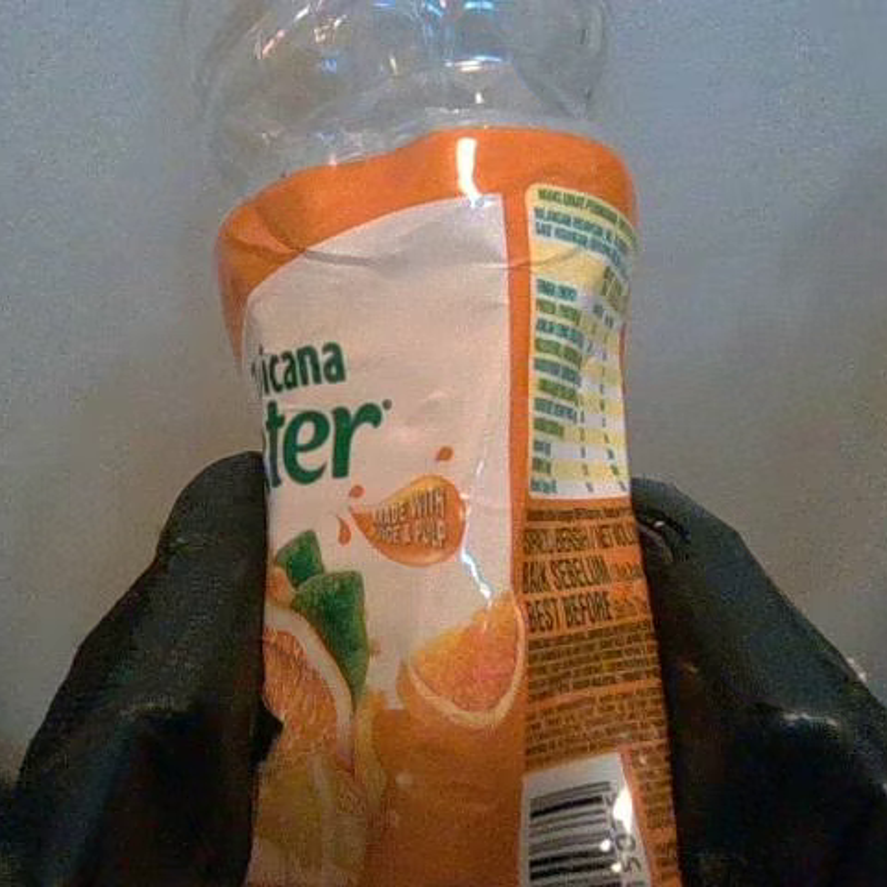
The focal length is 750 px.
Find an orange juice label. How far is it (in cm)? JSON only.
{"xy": [429, 294], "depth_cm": 7.3}
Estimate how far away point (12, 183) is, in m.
0.226
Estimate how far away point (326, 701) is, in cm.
6.9
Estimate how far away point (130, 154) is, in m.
0.225
